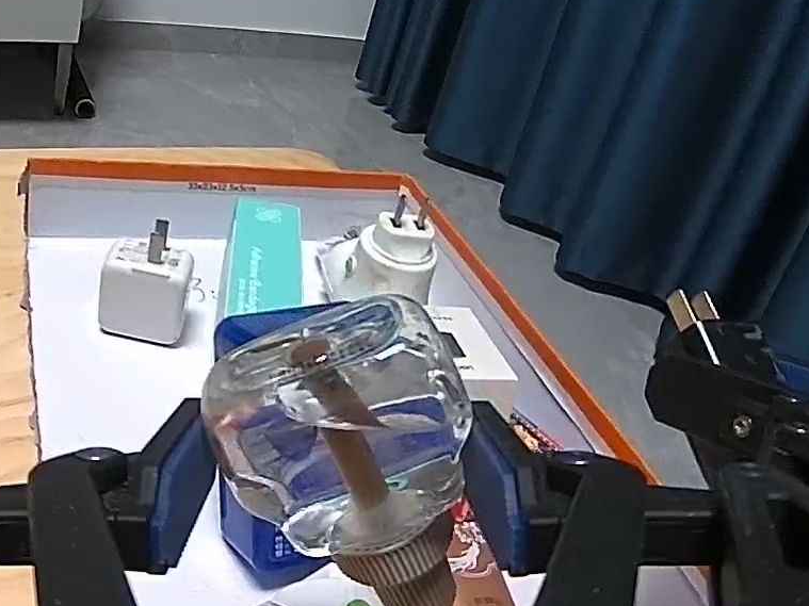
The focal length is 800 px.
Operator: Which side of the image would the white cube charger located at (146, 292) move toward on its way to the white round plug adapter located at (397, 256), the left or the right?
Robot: Right.
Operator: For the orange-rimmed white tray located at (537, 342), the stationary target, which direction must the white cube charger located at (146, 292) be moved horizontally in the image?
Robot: Right.
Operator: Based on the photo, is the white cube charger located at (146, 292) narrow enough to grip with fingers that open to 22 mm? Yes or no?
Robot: No.
